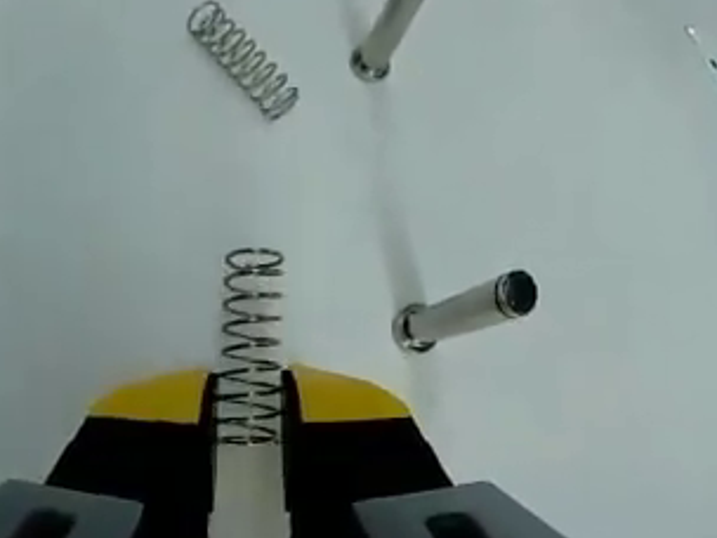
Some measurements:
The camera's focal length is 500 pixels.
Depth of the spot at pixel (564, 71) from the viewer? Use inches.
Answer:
9.3 inches
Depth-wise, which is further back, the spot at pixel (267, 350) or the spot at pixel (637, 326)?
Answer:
The spot at pixel (637, 326)
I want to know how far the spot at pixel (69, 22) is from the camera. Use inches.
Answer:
6.0 inches
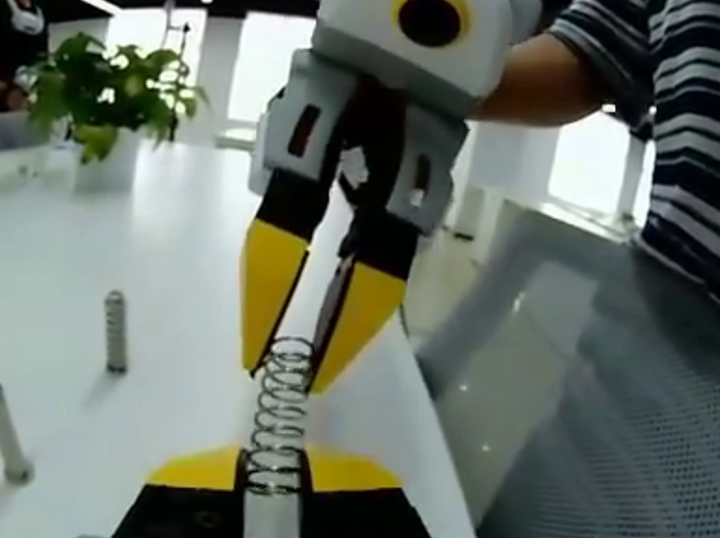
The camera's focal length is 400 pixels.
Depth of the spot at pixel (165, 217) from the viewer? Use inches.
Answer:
22.1 inches
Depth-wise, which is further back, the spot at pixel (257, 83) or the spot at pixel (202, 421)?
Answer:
The spot at pixel (257, 83)
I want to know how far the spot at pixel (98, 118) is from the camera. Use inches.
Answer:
23.5 inches
